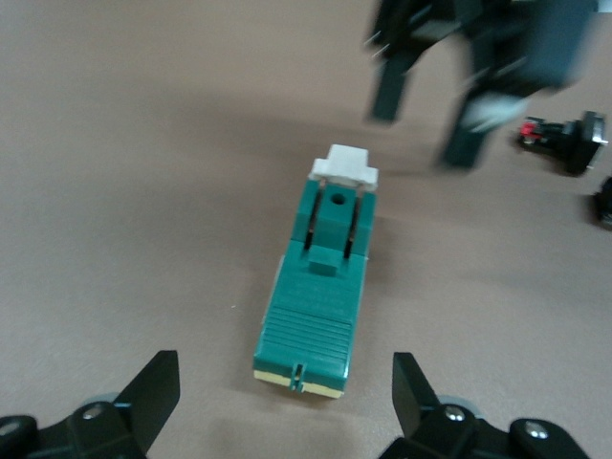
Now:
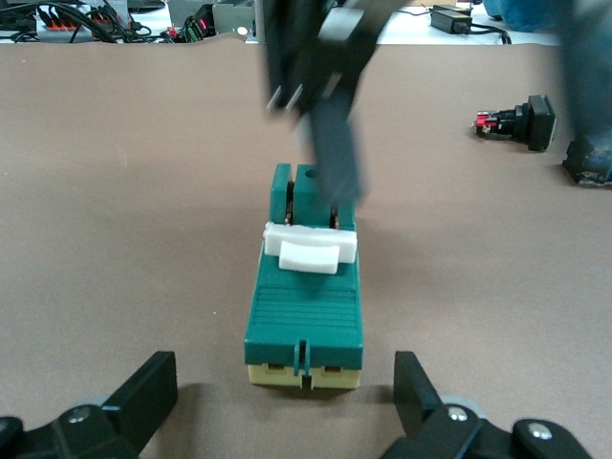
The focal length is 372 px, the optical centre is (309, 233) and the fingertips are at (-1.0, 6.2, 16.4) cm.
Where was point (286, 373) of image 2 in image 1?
[285, 379]
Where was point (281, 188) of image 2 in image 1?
[306, 212]
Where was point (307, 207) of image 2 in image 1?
[327, 230]
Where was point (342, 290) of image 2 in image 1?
[340, 321]
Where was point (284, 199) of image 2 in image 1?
[307, 221]
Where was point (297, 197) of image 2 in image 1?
[319, 221]
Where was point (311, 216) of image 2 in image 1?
[329, 237]
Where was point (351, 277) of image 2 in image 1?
[350, 310]
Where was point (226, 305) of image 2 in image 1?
[245, 300]
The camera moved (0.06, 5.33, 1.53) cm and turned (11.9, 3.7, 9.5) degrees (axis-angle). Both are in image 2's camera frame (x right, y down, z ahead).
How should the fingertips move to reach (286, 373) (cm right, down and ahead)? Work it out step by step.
Match in image 1: (285, 379)
Lens distortion: small
With the camera's turn undone = (285, 379) rotated by (-11.9, -3.7, -9.5) degrees = (291, 483)
Disparity in y = 483 − 373 = 110 px
Pixels from centre = 483 − 233 = 250 px
Depth = (focal length × move down − pixels from centre × move ahead) / disparity = (372 × 5.33 − 250 × 1.53) / 110 = (1982.76 − 382.5) / 110 = 1600.26 / 110 = 14.5 cm
Right of the camera = (x − centre x) × depth / focal length = (286 − 309) × 14.5 / 372 = -0.9 cm
Down from the camera = (y − centre y) × depth / focal length = (373 − 233) × 14.5 / 372 = 5.5 cm
From the fingertips = (right, down, depth) − fingertips = (-0.9, 5.5, 14.5) − (-1.0, 6.2, 16.4) = (0.1, -0.7, -1.9) cm
Between the fingers? yes
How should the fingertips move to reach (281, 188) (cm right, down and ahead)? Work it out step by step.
Match in image 1: (306, 212)
Lens distortion: small
With the camera's turn undone = (306, 212) rotated by (-11.9, -3.7, -9.5) degrees = (285, 292)
Disparity in y = 292 − 188 = 104 px
Pixels from centre = 292 − 233 = 59 px
Depth = (focal length × move down − pixels from centre × move ahead) / disparity = (372 × 5.33 − 59 × 1.53) / 104 = (1982.76 − 90.27) / 104 = 1892.49 / 104 = 18.2 cm
Right of the camera = (x − centre x) × depth / focal length = (281 − 309) × 18.2 / 372 = -1.4 cm
Down from the camera = (y − centre y) × depth / focal length = (188 − 233) × 18.2 / 372 = -2.2 cm
From the fingertips = (right, down, depth) − fingertips = (-1.4, -2.2, 18.2) − (-1.0, 6.2, 16.4) = (-0.4, -8.4, 1.8) cm
Between the fingers? no
